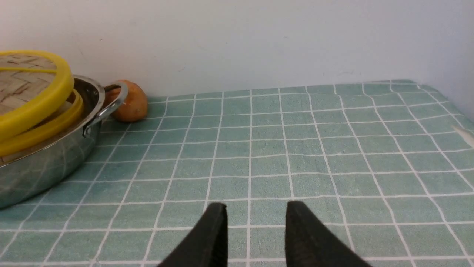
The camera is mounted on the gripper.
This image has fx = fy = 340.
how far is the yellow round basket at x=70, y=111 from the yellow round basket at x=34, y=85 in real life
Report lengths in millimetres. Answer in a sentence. The yellow round basket at x=34, y=85 and the yellow round basket at x=70, y=111 sit about 50 mm from each other.
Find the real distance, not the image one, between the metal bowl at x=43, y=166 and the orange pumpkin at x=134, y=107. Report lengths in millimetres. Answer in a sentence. The real-world distance between the metal bowl at x=43, y=166 and the orange pumpkin at x=134, y=107 is approximately 168 mm.
